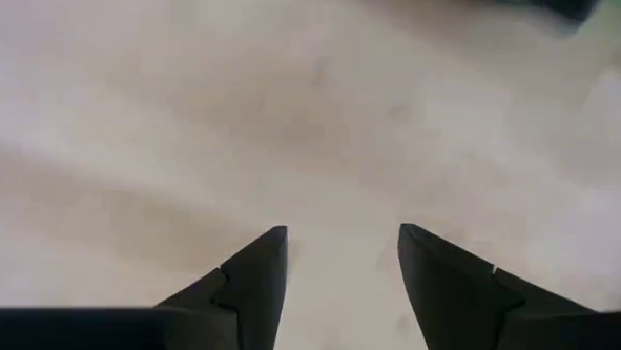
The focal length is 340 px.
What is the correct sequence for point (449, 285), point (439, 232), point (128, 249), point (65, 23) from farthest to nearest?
1. point (439, 232)
2. point (128, 249)
3. point (65, 23)
4. point (449, 285)

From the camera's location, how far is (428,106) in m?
0.204

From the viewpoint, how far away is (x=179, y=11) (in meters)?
0.170

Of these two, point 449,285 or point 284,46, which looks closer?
point 449,285

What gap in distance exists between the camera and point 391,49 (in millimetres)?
192

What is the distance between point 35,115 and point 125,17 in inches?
2.73

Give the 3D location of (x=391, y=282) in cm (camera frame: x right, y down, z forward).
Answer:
(5.7, 7.5, 23.6)

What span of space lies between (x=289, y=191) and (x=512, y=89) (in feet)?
0.495

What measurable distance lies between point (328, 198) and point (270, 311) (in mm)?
135

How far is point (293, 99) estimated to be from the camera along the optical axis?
192mm

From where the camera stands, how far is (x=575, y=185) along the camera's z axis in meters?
0.235

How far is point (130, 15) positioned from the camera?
0.550ft

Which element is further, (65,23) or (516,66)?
(516,66)

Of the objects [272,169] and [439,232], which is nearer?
[272,169]

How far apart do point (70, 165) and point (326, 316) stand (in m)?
0.184

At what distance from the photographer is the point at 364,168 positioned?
0.210 meters

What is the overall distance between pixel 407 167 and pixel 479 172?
0.167ft

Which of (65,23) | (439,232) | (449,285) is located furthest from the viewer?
(439,232)

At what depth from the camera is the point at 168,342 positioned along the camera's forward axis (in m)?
0.035

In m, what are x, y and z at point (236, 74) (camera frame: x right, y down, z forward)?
(-0.040, -0.054, 0.183)

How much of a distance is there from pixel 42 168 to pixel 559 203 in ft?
1.071

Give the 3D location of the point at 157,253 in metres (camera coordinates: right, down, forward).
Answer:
(-0.093, 0.048, 0.205)

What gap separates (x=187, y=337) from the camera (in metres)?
0.040
